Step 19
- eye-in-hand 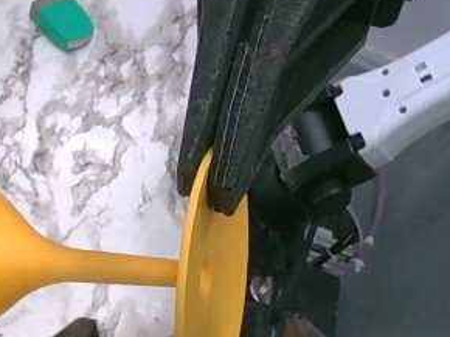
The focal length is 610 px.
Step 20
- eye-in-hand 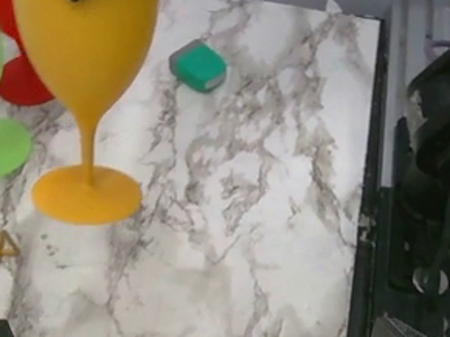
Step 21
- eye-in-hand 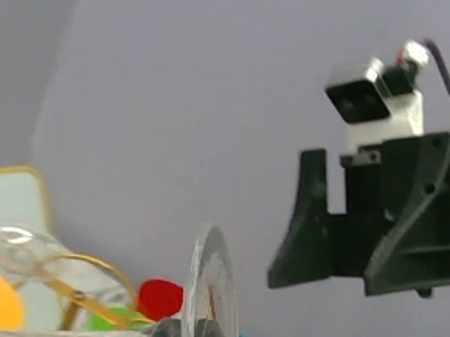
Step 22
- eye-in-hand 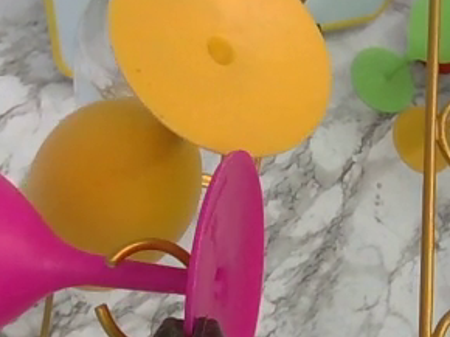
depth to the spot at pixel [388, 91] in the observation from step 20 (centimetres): 67.6
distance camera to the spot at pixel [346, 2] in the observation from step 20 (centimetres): 80.5
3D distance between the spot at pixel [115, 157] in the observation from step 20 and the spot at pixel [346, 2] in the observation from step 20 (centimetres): 38.7
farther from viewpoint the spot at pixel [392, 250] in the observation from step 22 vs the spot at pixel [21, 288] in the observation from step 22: spot at pixel [392, 250] in the observation from step 22
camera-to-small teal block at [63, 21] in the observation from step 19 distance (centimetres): 60.2
